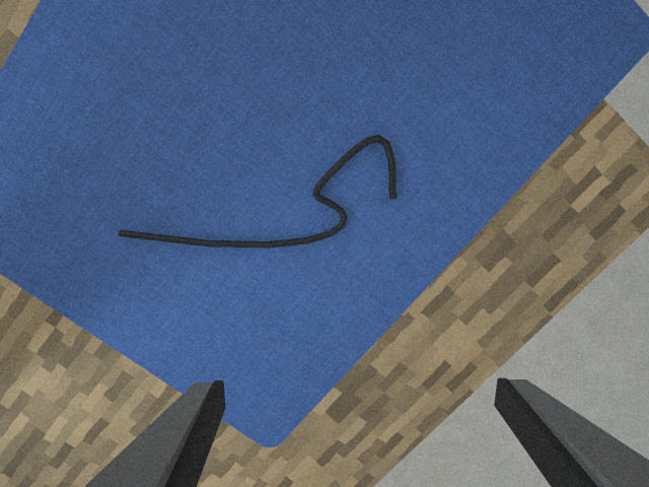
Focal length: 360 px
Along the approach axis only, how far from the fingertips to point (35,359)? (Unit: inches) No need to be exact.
9 inches in the pointing direction.

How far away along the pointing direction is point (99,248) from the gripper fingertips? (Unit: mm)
Something like 222 millimeters.

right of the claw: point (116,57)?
No

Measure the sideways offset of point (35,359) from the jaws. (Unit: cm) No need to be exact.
Estimate: 27 centimeters left.

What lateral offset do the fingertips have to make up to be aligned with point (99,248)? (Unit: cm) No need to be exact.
Estimate: 20 centimeters left.

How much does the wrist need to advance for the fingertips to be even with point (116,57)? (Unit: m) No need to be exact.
Something like 0.22 meters.

